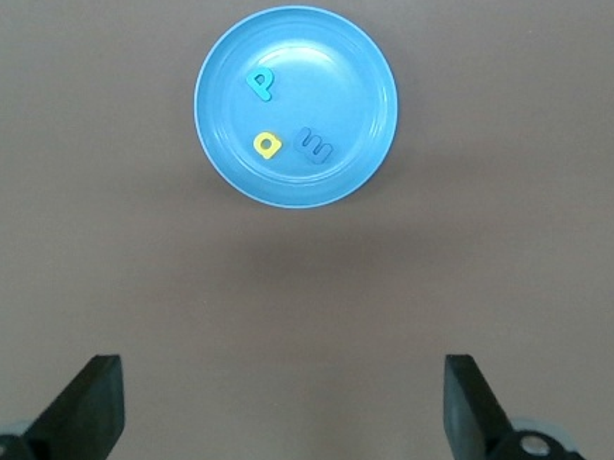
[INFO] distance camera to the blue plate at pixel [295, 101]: 0.547 m
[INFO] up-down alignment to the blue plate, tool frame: 0.087 m up
